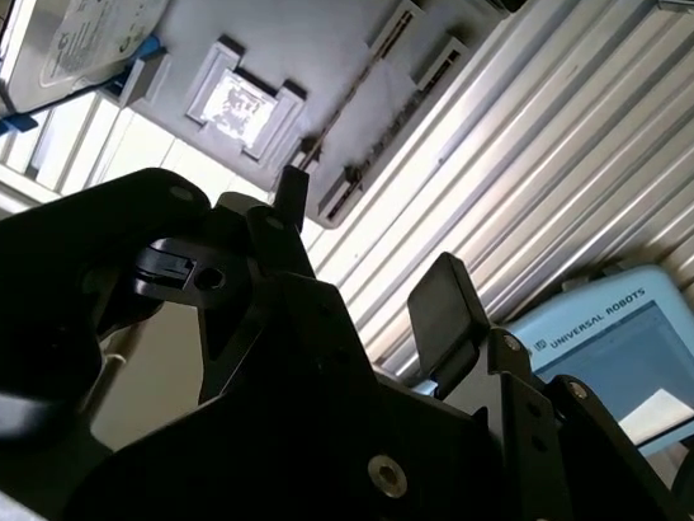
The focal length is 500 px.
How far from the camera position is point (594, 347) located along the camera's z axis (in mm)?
402

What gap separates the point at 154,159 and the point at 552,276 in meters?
0.319

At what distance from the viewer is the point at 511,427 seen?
8.4 centimetres

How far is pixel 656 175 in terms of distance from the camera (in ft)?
1.188

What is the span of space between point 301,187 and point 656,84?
0.298 m

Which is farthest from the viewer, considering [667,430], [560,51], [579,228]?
[667,430]

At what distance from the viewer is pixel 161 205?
95mm

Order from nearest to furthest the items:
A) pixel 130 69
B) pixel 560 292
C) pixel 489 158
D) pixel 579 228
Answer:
1. pixel 130 69
2. pixel 489 158
3. pixel 579 228
4. pixel 560 292

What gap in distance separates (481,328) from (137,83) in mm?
258

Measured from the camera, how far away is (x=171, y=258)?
0.099 metres

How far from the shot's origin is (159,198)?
96 mm

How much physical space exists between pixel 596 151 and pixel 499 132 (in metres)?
0.072

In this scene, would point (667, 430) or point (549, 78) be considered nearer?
point (549, 78)

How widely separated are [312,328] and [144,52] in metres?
0.278

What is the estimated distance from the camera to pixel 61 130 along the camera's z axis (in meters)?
0.341

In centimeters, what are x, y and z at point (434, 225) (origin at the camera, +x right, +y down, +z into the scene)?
(6.6, -2.7, 38.1)

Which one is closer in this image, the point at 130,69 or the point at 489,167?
the point at 130,69

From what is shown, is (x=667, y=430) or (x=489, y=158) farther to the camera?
(x=667, y=430)

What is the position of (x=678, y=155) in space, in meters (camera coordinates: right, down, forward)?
(0.237, -0.075, 0.354)

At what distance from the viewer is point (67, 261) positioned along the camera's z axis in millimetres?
76

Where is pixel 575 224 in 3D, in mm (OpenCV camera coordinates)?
(174, -28, 380)

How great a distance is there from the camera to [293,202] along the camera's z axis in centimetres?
13.8

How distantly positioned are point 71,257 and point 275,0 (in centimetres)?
26.8
